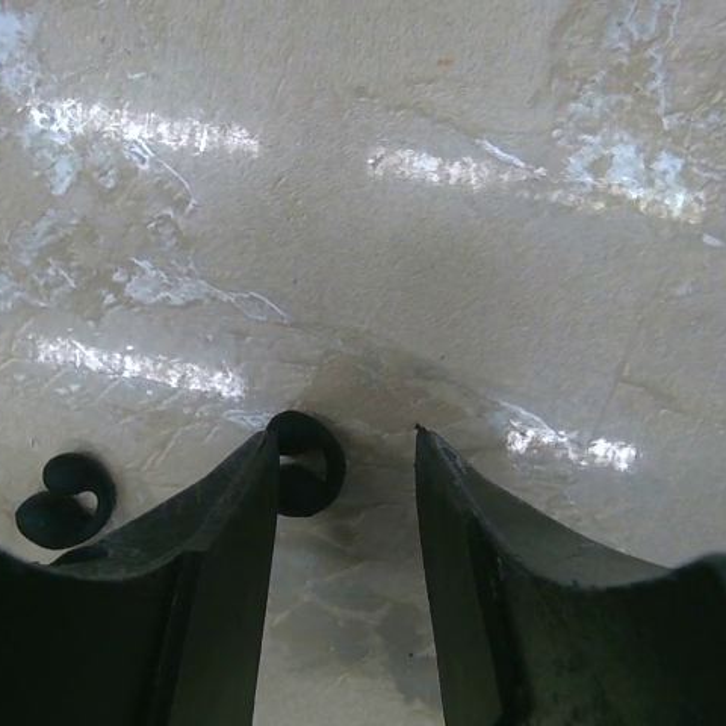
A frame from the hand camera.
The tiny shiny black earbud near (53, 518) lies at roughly 164 mm from the camera.
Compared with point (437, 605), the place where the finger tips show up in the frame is higher.
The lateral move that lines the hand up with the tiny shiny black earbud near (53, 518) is 82 mm left.
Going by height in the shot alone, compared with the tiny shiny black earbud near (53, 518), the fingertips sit higher.
